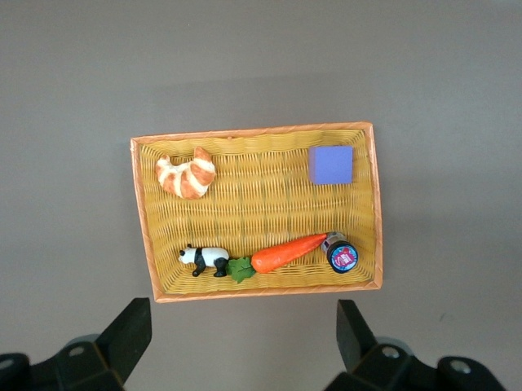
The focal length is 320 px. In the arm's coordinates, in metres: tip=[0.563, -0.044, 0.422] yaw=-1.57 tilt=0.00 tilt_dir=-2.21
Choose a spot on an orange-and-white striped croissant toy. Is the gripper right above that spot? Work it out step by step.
Orange-and-white striped croissant toy: at (188, 179)
Where the gripper would land: (257, 212)
Error right in the image: about -0.114 m
Error up in the image: about 0.063 m
Image right, in the arm's axes = (cos(yaw), sin(yaw)) = (cos(-1.57), sin(-1.57)) = (0.001, -1.000)
Image up, in the arm's axes = (-sin(yaw), cos(yaw)) = (1.000, 0.001)
Move = error right * image right + error up * image up = -0.114 * (0.001, -1.000) + 0.063 * (1.000, 0.001) = (0.063, 0.114) m
Goal = tip + move = (0.563, -0.044) + (0.063, 0.114) = (0.626, 0.070) m
Length of the move = sqrt(0.063^2 + 0.114^2) = 0.130 m
Lined up (within 0.02 m)? 0.130 >= 0.02, so no
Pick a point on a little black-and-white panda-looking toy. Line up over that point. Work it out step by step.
Little black-and-white panda-looking toy: at (214, 257)
Where the gripper would land: (257, 212)
Error right in the image: about -0.076 m
Error up in the image: about -0.075 m
Image right, in the arm's axes = (cos(yaw), sin(yaw)) = (cos(-1.57), sin(-1.57)) = (0.001, -1.000)
Image up, in the arm's axes = (-sin(yaw), cos(yaw)) = (1.000, 0.001)
Move = error right * image right + error up * image up = -0.076 * (0.001, -1.000) + (-0.075) * (1.000, 0.001) = (-0.075, 0.076) m
Goal = tip + move = (0.563, -0.044) + (-0.075, 0.076) = (0.488, 0.032) m
Length of the move = sqrt((-0.075)^2 + 0.076^2) = 0.107 m
Lined up to begin with (within 0.02 m)? 0.107 >= 0.02, so no
